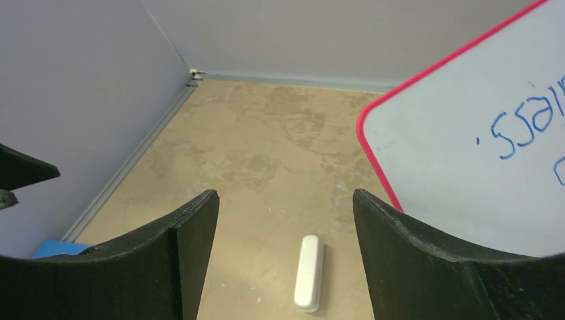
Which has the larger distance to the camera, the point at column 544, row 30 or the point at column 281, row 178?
point at column 281, row 178
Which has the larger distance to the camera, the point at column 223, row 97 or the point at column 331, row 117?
point at column 223, row 97
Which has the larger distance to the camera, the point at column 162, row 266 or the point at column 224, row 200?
point at column 224, row 200
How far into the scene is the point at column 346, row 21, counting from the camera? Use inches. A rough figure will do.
22
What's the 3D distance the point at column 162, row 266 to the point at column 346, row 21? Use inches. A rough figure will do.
23
